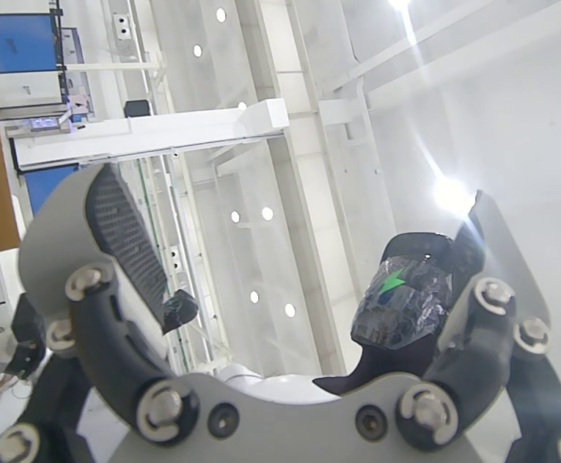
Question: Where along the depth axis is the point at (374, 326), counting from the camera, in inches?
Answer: Its depth is about 21.2in.

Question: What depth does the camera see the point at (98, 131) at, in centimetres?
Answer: Looks like 585.5cm.

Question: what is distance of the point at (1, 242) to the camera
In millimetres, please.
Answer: 427mm from the camera.

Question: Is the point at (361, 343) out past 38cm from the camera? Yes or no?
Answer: Yes

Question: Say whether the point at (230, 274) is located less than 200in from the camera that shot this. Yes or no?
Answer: No

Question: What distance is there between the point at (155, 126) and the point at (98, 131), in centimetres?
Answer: About 94.0cm.

